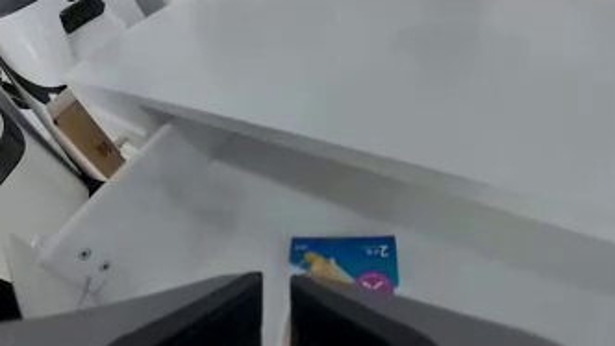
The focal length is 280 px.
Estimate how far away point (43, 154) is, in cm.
86.2
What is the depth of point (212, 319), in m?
0.076
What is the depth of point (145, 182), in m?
0.294
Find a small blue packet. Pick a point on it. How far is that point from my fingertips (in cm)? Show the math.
Where the fingertips would meet: pixel (265, 275), depth ≈ 10.7 cm
Small blue packet: pixel (345, 263), depth ≈ 21.2 cm
Forward = object depth - fingertip depth = 21.2 - 10.7 = 10.5 cm
Right of the fingertips ≈ 5.7 cm
Down from the fingertips ≈ 4.3 cm
Straight-line distance = sqrt(forward^2 + right^2 + down^2) = sqrt(10.5^2 + 5.7^2 + 4.3^2) = 12.7 cm
